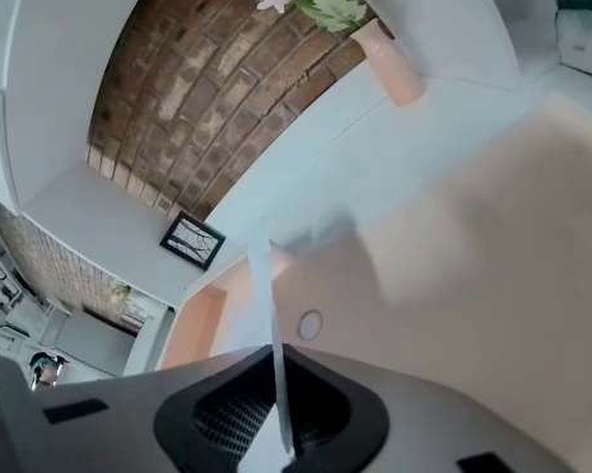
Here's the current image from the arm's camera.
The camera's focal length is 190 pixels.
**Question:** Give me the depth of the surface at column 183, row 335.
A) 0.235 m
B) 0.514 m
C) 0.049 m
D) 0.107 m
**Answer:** A)

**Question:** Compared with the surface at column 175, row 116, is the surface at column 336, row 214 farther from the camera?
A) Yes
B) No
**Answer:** B)

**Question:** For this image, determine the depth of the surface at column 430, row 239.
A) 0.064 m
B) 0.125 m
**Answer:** B)

